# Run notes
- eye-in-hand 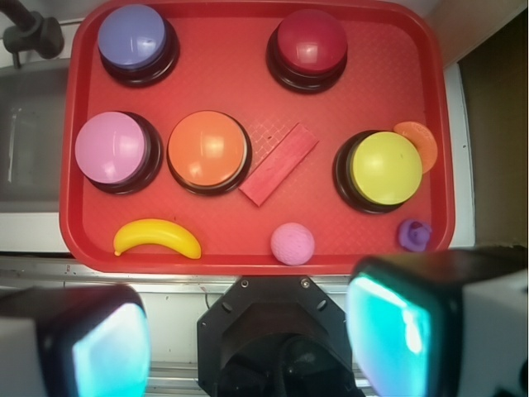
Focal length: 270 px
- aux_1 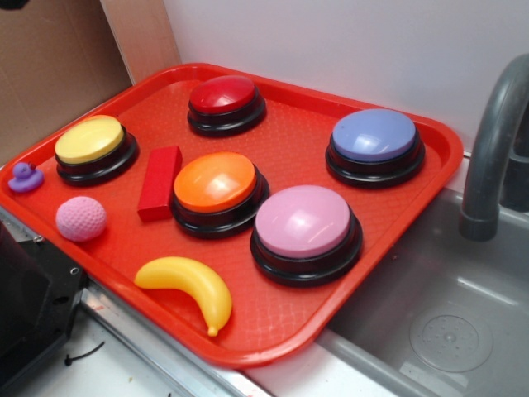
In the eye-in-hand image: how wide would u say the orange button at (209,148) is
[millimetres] 80 millimetres.
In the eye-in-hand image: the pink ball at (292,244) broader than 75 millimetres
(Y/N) N.
